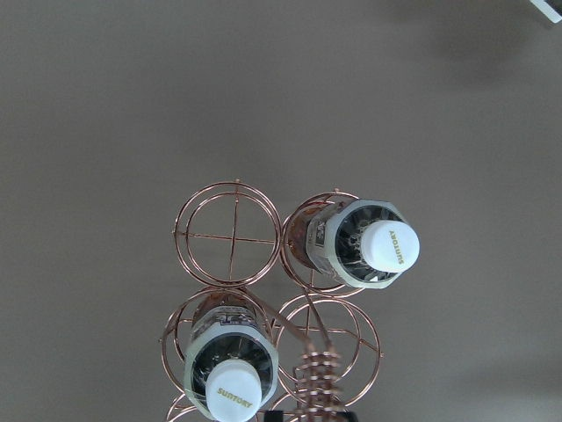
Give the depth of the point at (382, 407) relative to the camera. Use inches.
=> about 21.5 inches
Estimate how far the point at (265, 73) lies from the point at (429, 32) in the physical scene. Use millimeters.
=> about 213 millimeters
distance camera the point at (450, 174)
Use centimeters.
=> about 52.5 centimeters
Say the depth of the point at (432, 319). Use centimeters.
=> about 53.8 centimeters
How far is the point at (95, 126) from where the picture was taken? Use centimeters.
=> about 52.6 centimeters
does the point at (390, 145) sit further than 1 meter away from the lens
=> nope
